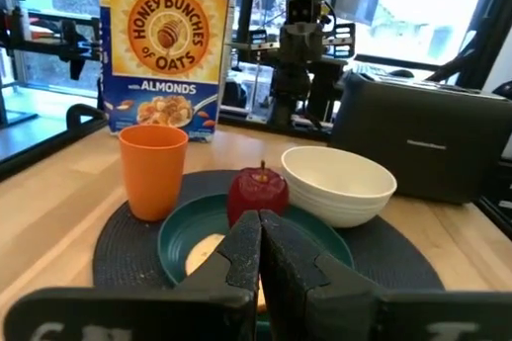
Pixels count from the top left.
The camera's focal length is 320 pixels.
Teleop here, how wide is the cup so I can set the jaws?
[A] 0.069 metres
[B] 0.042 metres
A
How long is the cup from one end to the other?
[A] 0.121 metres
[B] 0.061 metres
A
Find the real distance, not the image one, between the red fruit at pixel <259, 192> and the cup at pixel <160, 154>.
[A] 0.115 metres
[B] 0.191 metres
A
